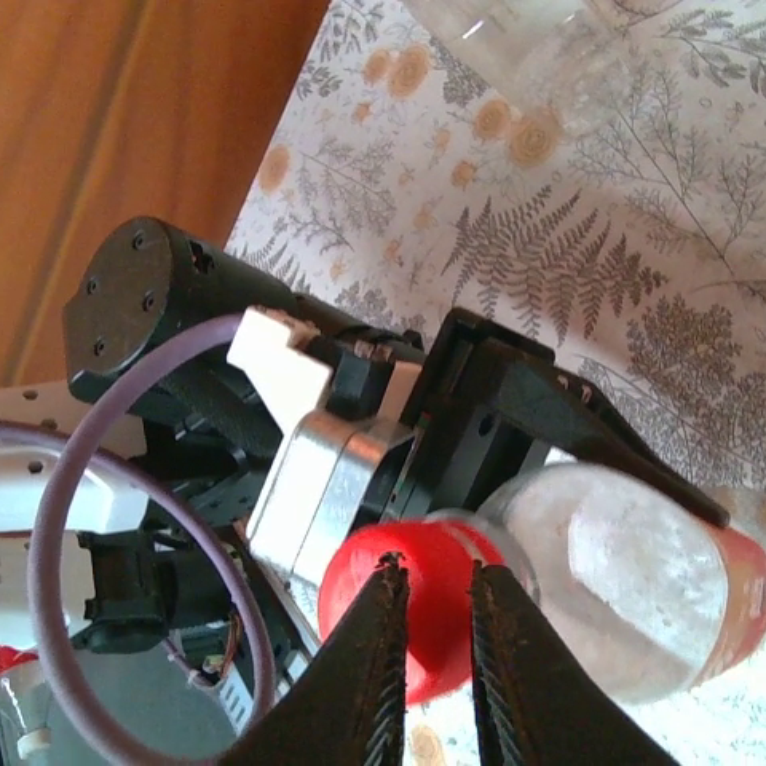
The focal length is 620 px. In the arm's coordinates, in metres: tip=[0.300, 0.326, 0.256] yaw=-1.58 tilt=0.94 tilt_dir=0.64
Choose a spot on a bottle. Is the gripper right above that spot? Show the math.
Bottle: pixel (656, 597)
Where the gripper would land: (440, 596)
Error right in the picture ≈ 0.003 m
Error up in the picture ≈ -0.006 m
Picture right, in the arm's axes = (cos(yaw), sin(yaw)) = (cos(-1.58), sin(-1.58)) = (-0.009, -1.000)
Picture up, in the arm's axes = (-sin(yaw), cos(yaw)) = (1.000, -0.009)
Move = error right · picture right + error up · picture up = 0.003 · (-0.009, -1.000) + (-0.006) · (1.000, -0.009) = (-0.006, -0.003) m
Target = tip + move = (0.300, 0.326) + (-0.006, -0.003) = (0.294, 0.323) m
Length of the move = √((-0.006)² + (-0.003)²) = 0.007 m
Lined up (within 0.02 m)? 0.007 < 0.02, so yes
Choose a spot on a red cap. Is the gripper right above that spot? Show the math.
Red cap: pixel (441, 551)
Where the gripper would land: (440, 596)
Error right in the picture ≈ -0.001 m
Error up in the picture ≈ 0.007 m
Picture right, in the arm's axes = (cos(yaw), sin(yaw)) = (cos(-1.58), sin(-1.58)) = (-0.009, -1.000)
Picture up, in the arm's axes = (-sin(yaw), cos(yaw)) = (1.000, -0.009)
Move = error right · picture right + error up · picture up = -0.001 · (-0.009, -1.000) + 0.007 · (1.000, -0.009) = (0.007, 0.001) m
Target = tip + move = (0.300, 0.326) + (0.007, 0.001) = (0.307, 0.327) m
Length of the move = √(0.007² + 0.001²) = 0.007 m
Lined up (within 0.02 m)? 0.007 < 0.02, so yes
